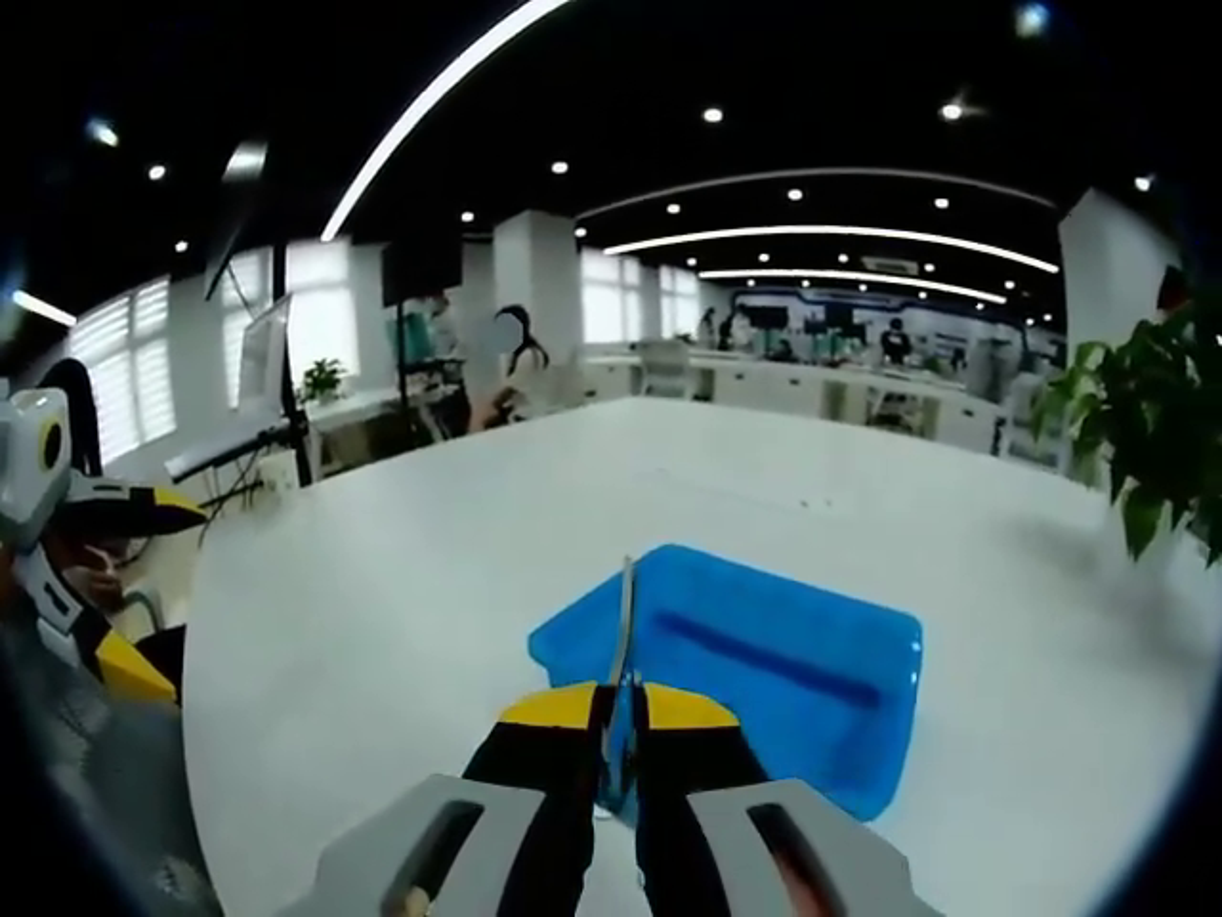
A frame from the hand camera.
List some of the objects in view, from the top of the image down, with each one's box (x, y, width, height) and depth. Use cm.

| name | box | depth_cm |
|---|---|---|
| office chair | [638, 340, 57, 59] | 292.6 |
| office chair | [506, 352, 80, 70] | 232.6 |
| green potted plant | [300, 359, 44, 44] | 241.8 |
| white desk | [306, 388, 93, 46] | 185.5 |
| blue plastic tray | [529, 546, 395, 275] | 18.8 |

